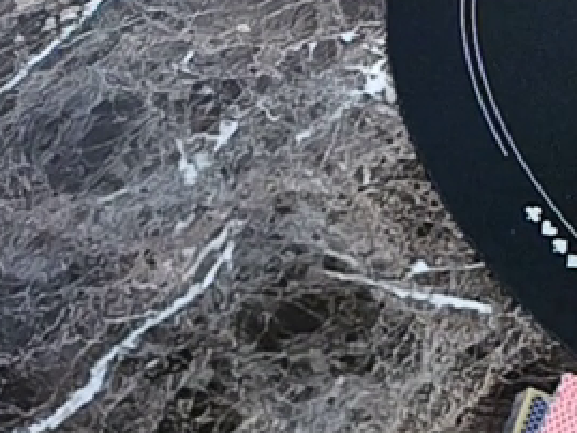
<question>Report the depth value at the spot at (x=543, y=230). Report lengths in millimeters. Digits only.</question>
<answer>367</answer>
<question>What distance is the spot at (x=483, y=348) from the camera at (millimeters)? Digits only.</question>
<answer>344</answer>
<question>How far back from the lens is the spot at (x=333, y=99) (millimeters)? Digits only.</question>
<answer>400</answer>
